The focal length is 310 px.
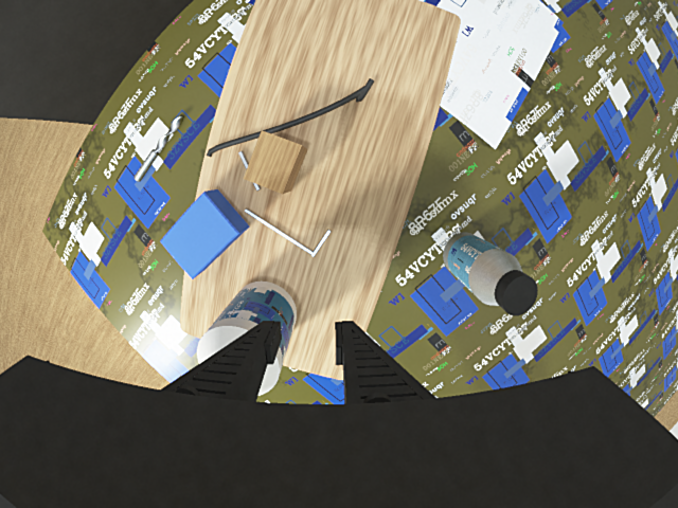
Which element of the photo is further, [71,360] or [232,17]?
[71,360]

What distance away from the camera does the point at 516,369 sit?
33.3cm

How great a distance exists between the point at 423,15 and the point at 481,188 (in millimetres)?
187

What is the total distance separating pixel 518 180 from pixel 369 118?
0.544ft

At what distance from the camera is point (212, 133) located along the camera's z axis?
26.6cm

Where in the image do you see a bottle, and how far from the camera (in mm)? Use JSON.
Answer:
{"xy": [247, 315], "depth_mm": 229}

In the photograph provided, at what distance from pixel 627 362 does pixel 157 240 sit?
2.401 feet

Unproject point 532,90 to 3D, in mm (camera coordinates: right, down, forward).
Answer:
(205, -173, 247)

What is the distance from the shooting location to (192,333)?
1.057 feet

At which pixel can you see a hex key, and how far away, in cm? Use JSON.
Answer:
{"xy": [289, 237], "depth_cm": 28.8}

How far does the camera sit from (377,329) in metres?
0.317

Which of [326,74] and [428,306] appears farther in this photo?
[428,306]

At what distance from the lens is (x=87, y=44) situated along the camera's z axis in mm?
364

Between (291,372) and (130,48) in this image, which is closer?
(291,372)

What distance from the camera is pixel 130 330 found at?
1.069 ft

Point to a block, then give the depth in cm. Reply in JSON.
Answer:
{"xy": [275, 163], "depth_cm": 23.2}

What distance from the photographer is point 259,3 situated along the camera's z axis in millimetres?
229

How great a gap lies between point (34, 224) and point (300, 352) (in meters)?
1.793

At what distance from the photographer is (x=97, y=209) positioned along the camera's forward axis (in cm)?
28.5

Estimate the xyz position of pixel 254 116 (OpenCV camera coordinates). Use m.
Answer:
(-0.079, -0.130, 0.262)
